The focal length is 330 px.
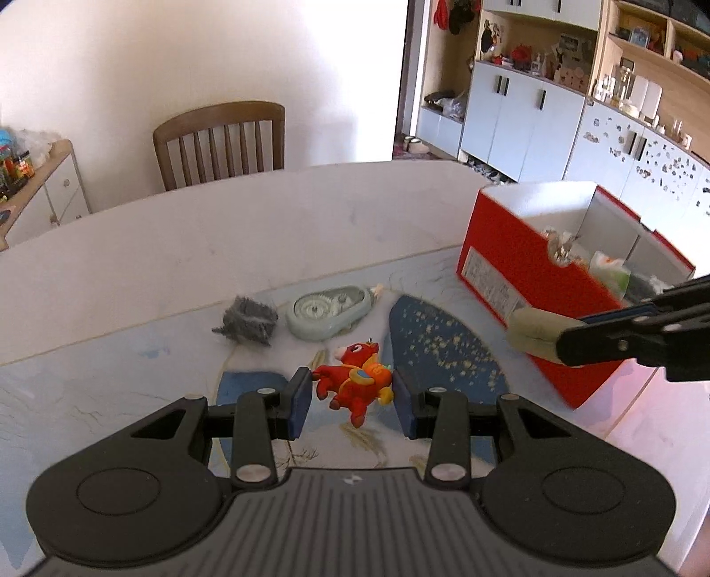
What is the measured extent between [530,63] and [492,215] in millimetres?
2545

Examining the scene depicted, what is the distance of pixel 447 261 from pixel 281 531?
378 millimetres

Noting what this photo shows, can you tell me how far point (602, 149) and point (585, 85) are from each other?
0.48 metres

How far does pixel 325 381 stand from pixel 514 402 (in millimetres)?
91

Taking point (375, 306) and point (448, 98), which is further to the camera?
point (448, 98)

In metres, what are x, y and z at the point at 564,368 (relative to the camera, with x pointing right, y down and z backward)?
(0.191, 0.064, -0.248)

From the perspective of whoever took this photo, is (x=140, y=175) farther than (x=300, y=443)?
Yes

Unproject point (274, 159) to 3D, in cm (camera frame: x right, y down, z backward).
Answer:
(-27.1, -48.5, -108.8)

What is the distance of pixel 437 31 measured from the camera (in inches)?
86.39

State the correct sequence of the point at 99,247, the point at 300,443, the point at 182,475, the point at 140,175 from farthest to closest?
the point at 140,175 > the point at 99,247 > the point at 300,443 > the point at 182,475

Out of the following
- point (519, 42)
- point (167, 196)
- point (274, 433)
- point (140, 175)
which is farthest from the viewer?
point (519, 42)

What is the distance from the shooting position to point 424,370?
0.904 feet

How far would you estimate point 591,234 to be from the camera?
0.42m

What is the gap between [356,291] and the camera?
12.68 inches

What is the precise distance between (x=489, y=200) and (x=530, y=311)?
16.3 centimetres

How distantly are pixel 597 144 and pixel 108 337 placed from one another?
2214 millimetres

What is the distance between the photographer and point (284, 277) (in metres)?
0.35

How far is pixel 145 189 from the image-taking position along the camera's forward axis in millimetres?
1009

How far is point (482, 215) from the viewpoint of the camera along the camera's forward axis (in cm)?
30.5

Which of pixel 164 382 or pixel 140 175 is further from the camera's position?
pixel 140 175

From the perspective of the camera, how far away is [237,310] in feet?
0.93

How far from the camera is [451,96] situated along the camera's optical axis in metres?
2.57

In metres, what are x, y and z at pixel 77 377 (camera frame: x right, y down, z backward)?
(-0.263, 0.078, -0.232)
